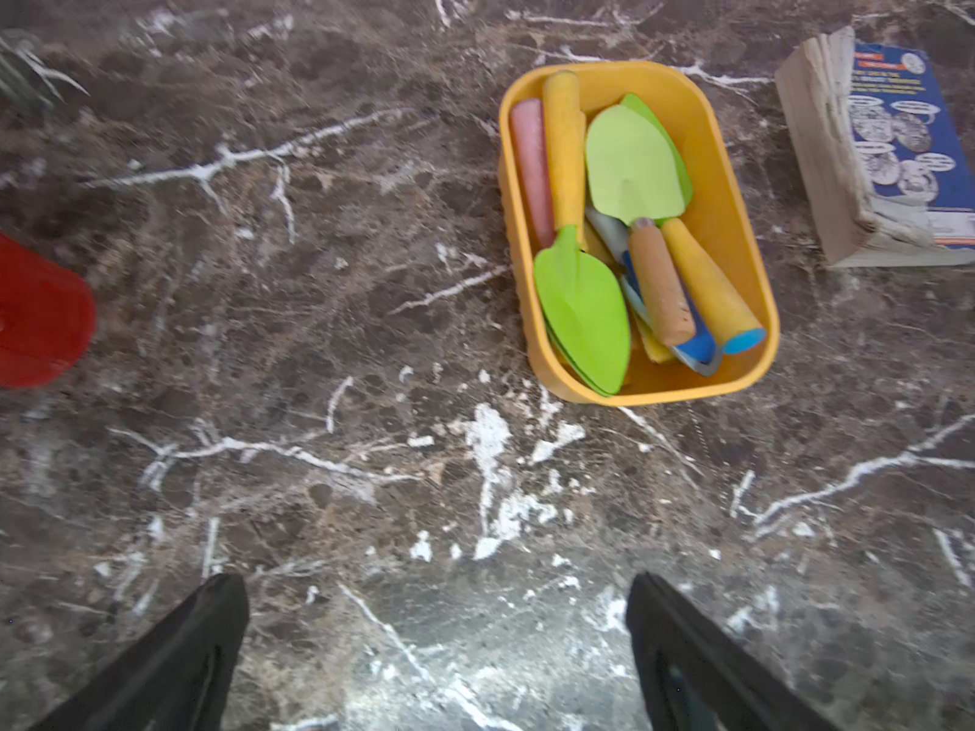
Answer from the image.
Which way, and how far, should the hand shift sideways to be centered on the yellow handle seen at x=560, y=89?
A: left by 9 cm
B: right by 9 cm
B: right by 9 cm
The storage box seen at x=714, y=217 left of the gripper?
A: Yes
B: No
B: No
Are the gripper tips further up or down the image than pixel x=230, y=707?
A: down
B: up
B: up
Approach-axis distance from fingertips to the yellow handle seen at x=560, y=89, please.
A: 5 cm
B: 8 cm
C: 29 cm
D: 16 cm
C: 29 cm
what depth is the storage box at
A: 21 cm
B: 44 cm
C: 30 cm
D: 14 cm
C: 30 cm
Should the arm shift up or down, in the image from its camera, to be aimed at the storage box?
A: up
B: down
A: up
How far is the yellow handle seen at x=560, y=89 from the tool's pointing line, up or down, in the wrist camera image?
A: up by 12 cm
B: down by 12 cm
A: up by 12 cm
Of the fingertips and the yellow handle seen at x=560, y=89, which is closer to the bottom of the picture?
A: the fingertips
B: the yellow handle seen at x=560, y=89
A: the fingertips
